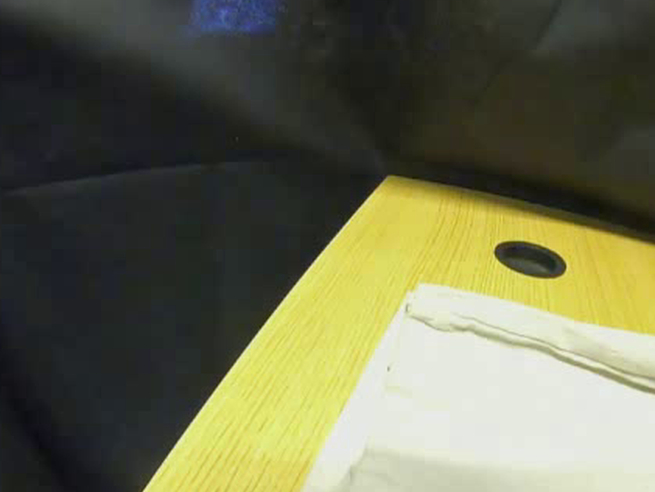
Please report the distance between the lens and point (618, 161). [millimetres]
368 mm.
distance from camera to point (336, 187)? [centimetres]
47.1 cm.
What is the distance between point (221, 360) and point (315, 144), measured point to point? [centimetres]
28.7 cm.
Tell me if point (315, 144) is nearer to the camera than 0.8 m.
Yep.
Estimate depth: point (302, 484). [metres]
0.164 m.
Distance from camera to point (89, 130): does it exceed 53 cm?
Nope.
